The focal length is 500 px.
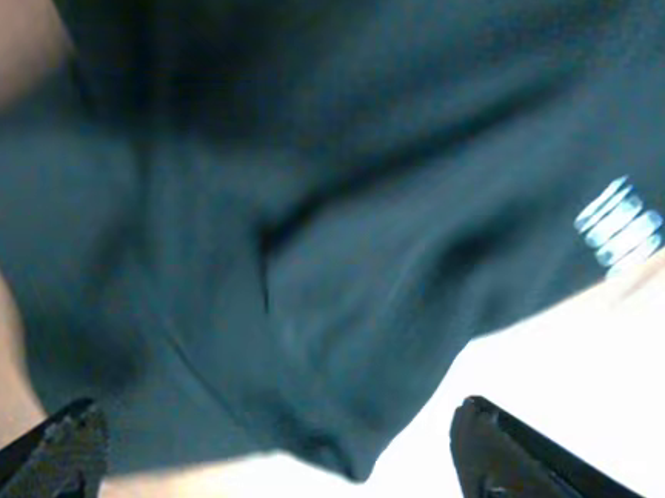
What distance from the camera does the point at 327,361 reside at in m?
0.212

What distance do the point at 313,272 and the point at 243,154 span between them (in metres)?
0.054

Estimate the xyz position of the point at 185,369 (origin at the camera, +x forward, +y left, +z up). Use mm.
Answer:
(205, 62, -51)

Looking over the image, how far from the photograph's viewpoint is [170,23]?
0.561 ft

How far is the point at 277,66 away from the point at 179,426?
0.154 metres

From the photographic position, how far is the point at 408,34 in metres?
0.184

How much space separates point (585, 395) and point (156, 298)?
19.1cm

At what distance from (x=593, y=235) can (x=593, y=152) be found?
0.033 m

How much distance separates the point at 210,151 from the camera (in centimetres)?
18.5

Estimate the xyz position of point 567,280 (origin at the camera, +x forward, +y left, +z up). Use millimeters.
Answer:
(216, -96, -13)

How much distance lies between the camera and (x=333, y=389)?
0.216 m

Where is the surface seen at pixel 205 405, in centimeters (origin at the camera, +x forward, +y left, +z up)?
(21.0, 5.5, -6.7)

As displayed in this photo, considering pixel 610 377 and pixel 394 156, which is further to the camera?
pixel 610 377

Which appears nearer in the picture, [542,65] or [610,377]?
[542,65]

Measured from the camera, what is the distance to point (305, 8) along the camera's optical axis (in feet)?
0.580

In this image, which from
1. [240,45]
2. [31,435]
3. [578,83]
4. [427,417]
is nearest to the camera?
[31,435]

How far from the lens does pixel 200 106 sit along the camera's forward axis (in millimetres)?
180

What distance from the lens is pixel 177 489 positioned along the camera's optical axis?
0.720 ft

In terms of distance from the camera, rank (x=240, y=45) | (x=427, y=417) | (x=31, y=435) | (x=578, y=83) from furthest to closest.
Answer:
(x=427, y=417) → (x=578, y=83) → (x=240, y=45) → (x=31, y=435)

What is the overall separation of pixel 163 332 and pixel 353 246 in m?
0.085

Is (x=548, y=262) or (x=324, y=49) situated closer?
(x=324, y=49)

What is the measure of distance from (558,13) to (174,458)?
0.236 meters

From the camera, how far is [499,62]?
191 mm
